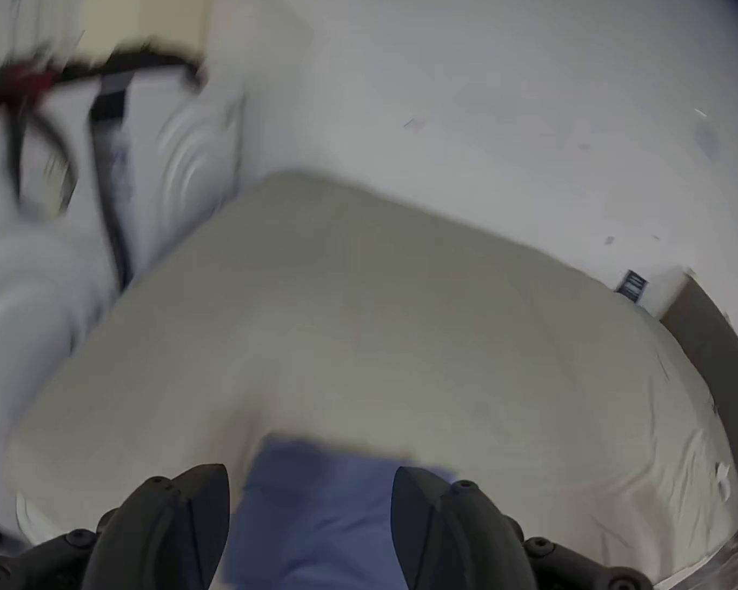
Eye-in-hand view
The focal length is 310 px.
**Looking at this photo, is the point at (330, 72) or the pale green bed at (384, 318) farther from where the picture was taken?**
the point at (330, 72)

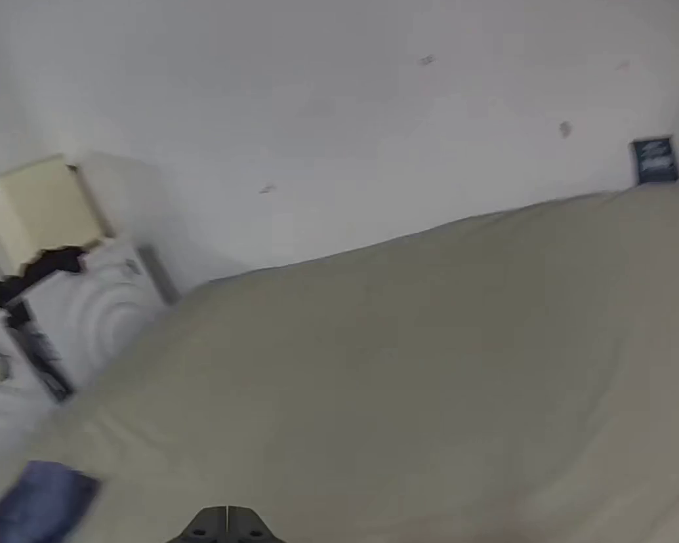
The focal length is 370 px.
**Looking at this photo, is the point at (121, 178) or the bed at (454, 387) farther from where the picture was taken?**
the point at (121, 178)

